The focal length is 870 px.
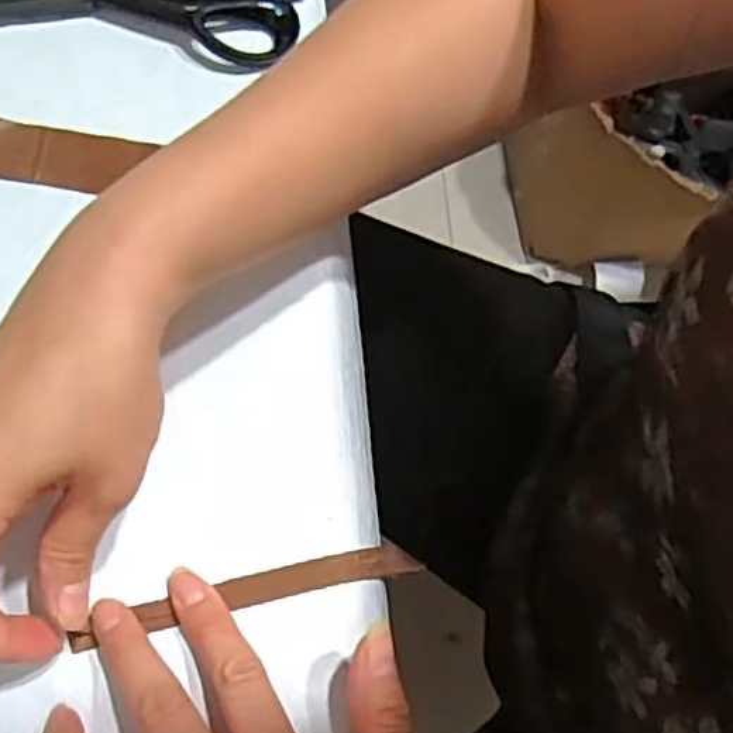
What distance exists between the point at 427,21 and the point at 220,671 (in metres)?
0.247

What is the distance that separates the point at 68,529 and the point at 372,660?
11.2 centimetres

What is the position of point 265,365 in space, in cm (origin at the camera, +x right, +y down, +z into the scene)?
(-4.4, 0.0, 36.7)

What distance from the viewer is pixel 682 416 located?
0.304 m

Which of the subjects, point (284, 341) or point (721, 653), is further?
point (284, 341)

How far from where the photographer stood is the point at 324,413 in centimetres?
36.6

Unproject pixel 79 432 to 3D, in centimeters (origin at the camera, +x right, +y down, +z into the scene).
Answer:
(-8.9, 2.0, 26.0)

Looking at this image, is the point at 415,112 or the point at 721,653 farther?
the point at 415,112

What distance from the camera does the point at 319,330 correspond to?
14.96 inches

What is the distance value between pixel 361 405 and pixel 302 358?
32 mm

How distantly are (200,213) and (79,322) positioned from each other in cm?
5.4

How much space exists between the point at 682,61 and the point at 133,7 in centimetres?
26.0

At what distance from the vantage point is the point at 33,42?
425 millimetres

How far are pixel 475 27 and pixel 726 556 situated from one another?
0.676 ft

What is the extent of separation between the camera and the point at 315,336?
0.378 metres

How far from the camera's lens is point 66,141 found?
399 millimetres

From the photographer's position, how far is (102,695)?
300 mm

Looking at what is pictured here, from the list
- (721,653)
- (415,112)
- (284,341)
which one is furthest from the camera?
(284,341)

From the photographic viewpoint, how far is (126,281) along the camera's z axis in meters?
0.267

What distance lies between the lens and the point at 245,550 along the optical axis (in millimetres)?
328

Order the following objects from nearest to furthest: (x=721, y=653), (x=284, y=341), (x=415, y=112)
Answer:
(x=721, y=653) → (x=415, y=112) → (x=284, y=341)

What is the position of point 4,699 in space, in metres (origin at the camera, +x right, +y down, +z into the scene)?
(-0.129, 0.119, 0.296)
